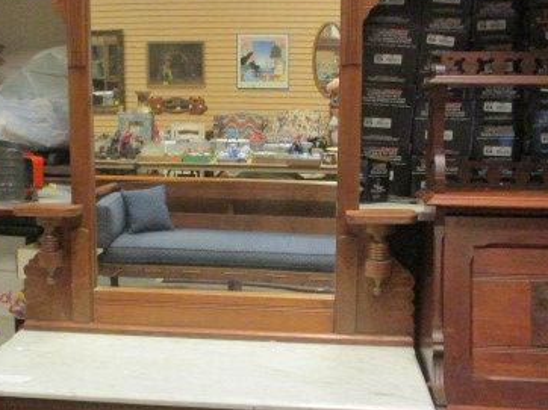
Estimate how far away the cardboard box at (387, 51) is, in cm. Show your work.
Opposite edges: (390, 22), (390, 80)
Actual span ≈ 14.8 cm
Apparent span = 80 - 22 = 58 px
Focal length ≈ 740 px
Depth = focal length * actual span / apparent span = 740 * 14.8 / 58 = 188.8 cm
